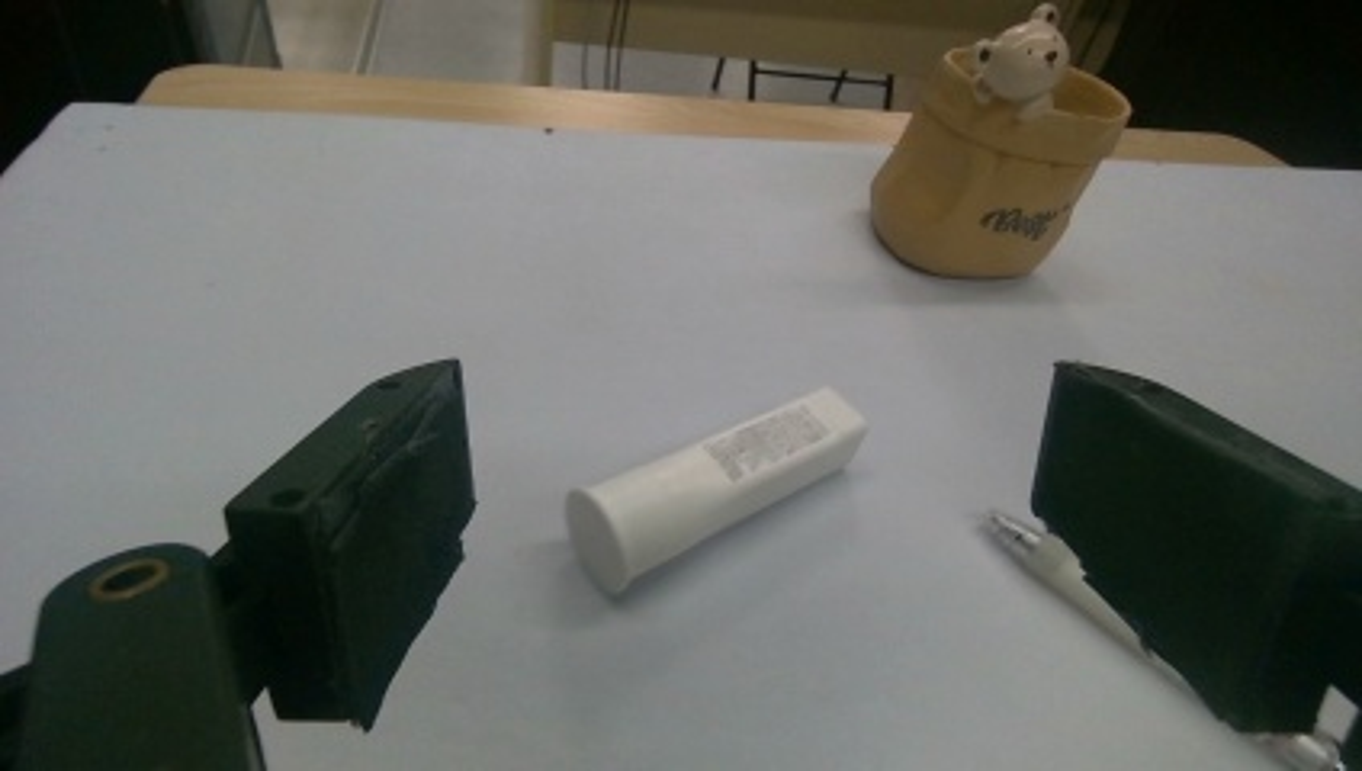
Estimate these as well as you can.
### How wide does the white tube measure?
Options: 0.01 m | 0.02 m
0.02 m

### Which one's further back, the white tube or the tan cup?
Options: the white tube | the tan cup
the tan cup

